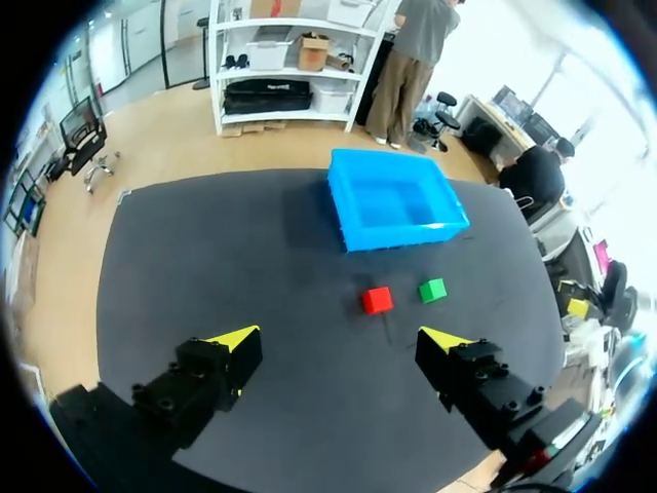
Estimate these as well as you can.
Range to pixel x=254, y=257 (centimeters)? approximately 30 cm
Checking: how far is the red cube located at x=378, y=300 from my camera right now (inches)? approximately 11 in
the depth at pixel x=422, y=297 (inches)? approximately 13 in
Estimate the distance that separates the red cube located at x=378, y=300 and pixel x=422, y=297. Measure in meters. approximately 0.10 m
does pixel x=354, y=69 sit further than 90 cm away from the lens yes
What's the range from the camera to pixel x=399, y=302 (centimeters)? approximately 32 cm
